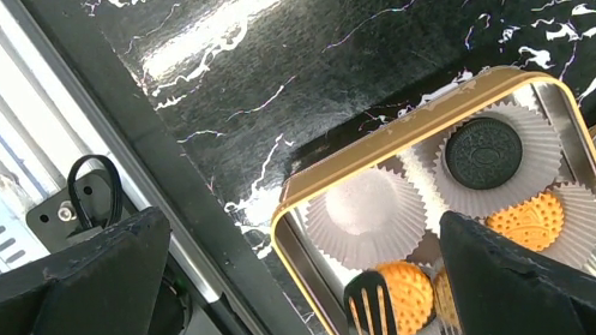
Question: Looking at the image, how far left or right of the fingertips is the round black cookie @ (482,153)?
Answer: Right 10.6 cm.

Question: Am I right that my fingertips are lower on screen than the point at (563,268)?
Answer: No.

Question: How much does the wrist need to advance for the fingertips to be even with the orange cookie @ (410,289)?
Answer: 2.4 cm.

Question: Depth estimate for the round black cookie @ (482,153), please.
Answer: 28.8 cm.

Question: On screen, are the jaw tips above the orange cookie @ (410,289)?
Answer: Yes.

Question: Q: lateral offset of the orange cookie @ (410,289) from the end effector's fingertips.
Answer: Right 5.2 cm.

